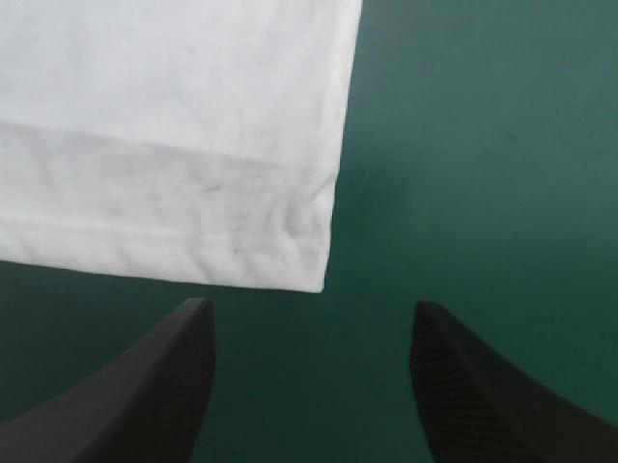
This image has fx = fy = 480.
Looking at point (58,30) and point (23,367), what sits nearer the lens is point (58,30).
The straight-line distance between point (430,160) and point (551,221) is 5.6 cm.
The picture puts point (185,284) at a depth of 19.4 cm.
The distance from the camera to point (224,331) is 20.0 cm.
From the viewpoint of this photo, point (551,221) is 19.3 cm away.
